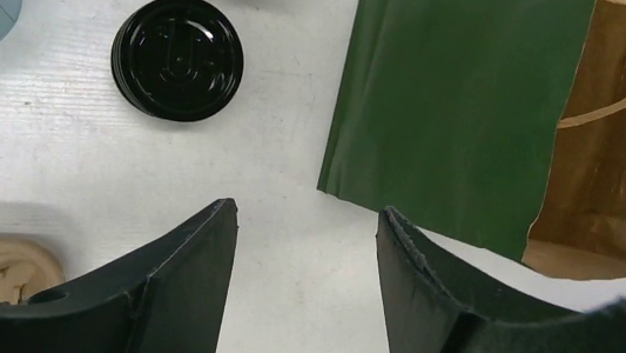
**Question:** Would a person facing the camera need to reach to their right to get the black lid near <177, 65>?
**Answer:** yes

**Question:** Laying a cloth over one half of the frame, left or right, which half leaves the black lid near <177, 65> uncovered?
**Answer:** right

